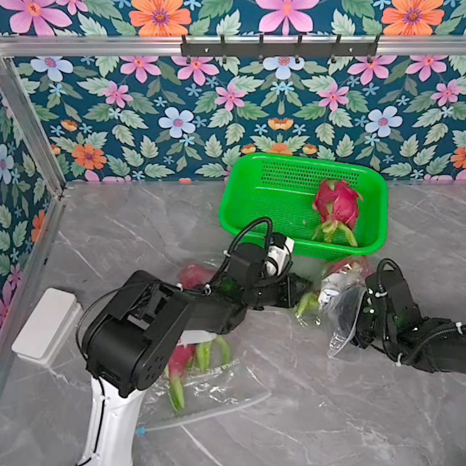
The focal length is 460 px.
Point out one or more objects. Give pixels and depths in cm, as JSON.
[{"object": "black hook rail", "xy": [297, 50], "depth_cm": 93.2}]
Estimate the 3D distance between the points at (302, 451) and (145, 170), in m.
0.779
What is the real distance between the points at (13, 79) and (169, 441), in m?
0.813
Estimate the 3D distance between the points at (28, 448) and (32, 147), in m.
0.686
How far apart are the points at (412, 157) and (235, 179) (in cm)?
46.6
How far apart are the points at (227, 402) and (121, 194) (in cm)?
64.1
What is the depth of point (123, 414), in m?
0.584
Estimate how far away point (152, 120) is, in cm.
111.1
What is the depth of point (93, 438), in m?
0.606
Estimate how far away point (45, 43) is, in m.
0.945
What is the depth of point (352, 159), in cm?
119.2
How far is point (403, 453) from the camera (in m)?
0.811
